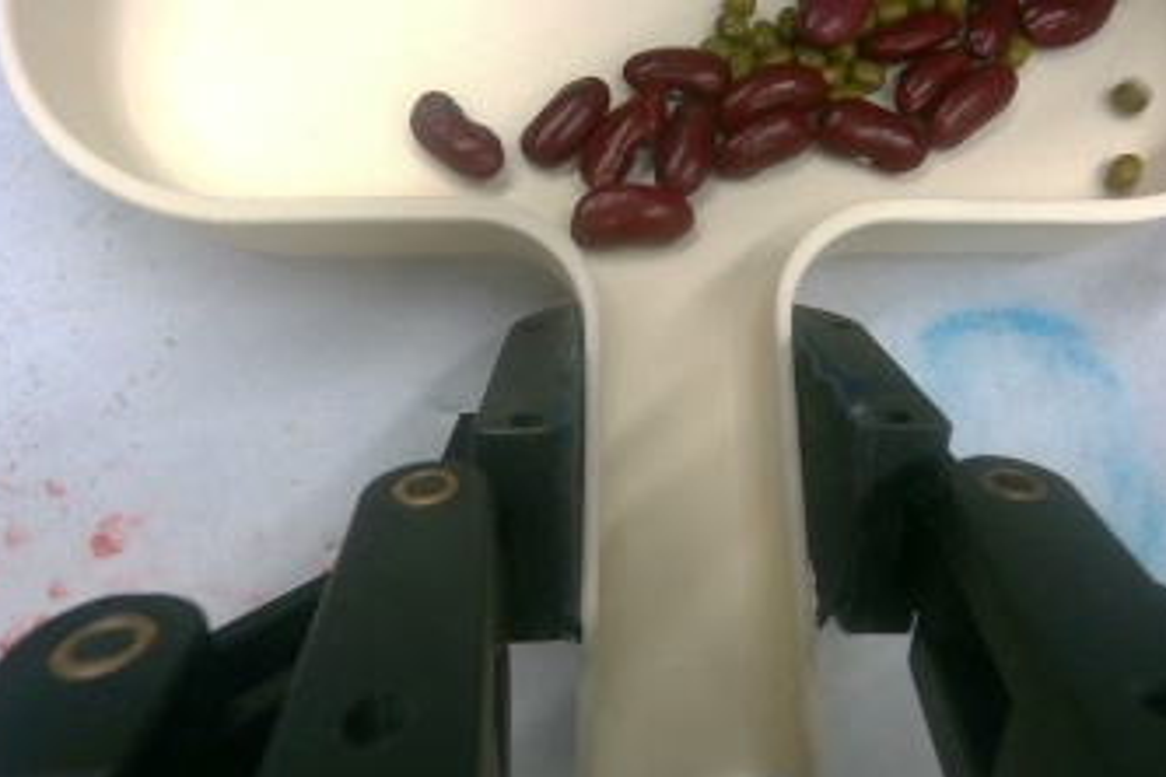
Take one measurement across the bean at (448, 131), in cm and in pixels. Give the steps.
Real span ≈ 1.4 cm
Edge pixels: (417, 106), (496, 170)
Apparent span = √((496 − 417)² + (170 − 106)²) = 102 px
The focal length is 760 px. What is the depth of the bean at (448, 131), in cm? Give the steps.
Depth = focal length × real span ÷ apparent span = 760 × 1.4 ÷ 102 = 10.4 cm
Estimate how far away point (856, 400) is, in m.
0.071
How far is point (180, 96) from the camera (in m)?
0.105
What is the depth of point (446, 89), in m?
0.108
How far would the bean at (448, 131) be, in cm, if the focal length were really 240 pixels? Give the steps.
Depth = focal length × real span ÷ apparent span = 240 × 1.4 ÷ 102 = 3.3 cm
